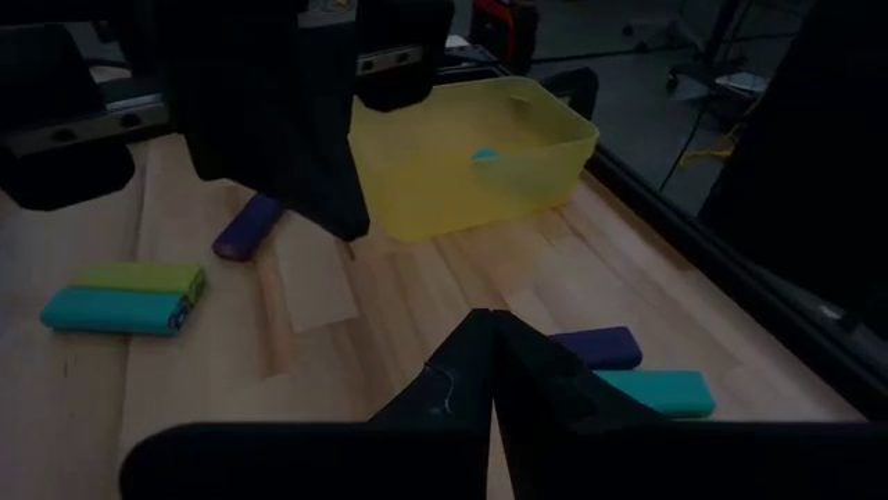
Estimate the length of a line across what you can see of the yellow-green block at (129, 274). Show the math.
Actual span ≈ 7.5 cm
Opposite edges: (86, 269), (204, 285)
Span in the image = √((204 - 86)² + (285 - 269)²) = 119 px
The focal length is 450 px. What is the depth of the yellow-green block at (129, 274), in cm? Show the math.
Depth = focal length · actual span / span in the image = 450 · 7.5 / 119 = 28.4 cm
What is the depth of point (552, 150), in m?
0.339
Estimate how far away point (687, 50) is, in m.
3.147
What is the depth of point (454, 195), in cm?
33.1
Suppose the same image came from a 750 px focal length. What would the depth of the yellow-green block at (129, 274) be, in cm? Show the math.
Depth = focal length · actual span / span in the image = 750 · 7.5 / 119 = 47.3 cm
